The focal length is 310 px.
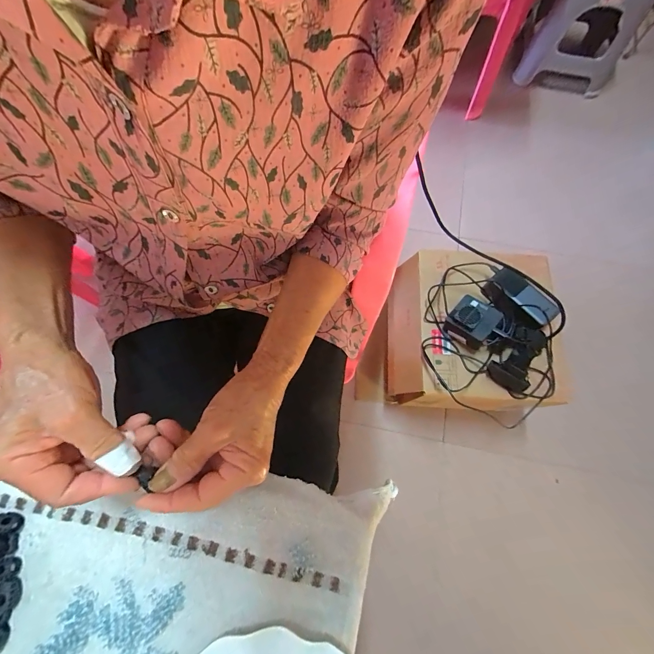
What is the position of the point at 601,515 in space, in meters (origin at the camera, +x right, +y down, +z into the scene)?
(0.645, 0.443, 0.734)

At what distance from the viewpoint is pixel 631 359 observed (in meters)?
1.260

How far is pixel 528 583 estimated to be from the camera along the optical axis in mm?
578

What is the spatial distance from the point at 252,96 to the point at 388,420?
763 millimetres

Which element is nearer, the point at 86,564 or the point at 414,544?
the point at 86,564

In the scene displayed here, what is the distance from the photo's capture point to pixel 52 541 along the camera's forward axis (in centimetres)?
28.1

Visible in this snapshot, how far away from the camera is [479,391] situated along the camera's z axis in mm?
616

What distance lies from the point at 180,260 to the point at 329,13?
0.678 ft

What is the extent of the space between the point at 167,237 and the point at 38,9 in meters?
0.153

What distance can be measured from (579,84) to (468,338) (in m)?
1.295

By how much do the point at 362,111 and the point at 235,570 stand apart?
369mm

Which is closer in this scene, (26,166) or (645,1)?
(26,166)

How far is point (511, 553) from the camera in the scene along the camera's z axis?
2.031 ft

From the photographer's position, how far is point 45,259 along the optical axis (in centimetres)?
27.9

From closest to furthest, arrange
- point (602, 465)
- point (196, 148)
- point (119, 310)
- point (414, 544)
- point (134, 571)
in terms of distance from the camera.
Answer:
point (196, 148)
point (134, 571)
point (119, 310)
point (414, 544)
point (602, 465)

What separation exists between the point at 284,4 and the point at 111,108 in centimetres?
11.2

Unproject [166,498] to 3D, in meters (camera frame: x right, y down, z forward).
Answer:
(-0.118, 0.127, 0.231)

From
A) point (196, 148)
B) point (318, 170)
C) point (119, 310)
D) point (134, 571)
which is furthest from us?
point (119, 310)

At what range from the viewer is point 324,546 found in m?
0.272

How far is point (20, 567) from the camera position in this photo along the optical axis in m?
0.273

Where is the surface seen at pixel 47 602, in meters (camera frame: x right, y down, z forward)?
(-0.237, 0.234, 0.265)

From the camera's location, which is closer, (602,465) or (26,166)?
(26,166)

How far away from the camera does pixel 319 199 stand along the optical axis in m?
0.258
